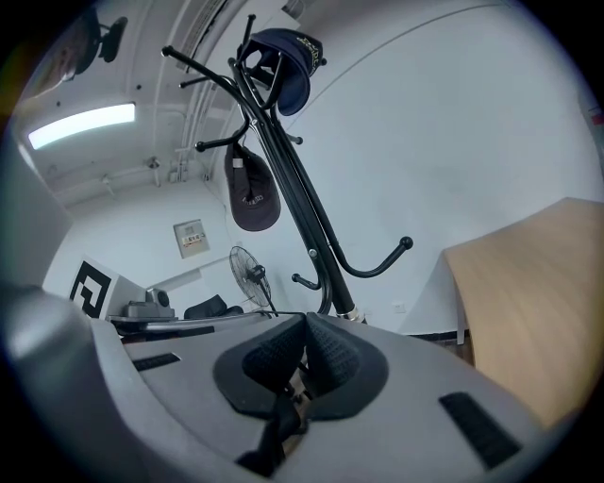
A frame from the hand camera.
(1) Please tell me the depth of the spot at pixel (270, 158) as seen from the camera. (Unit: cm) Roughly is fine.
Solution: 20
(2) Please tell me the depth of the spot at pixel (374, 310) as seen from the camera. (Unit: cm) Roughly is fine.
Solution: 109
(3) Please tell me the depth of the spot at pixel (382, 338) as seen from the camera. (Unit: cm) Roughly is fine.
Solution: 6
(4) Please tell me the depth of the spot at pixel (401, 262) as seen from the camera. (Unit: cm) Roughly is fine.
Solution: 86
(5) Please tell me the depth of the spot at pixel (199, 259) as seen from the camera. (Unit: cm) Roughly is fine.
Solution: 200
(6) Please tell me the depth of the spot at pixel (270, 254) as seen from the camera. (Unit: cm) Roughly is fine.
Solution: 184
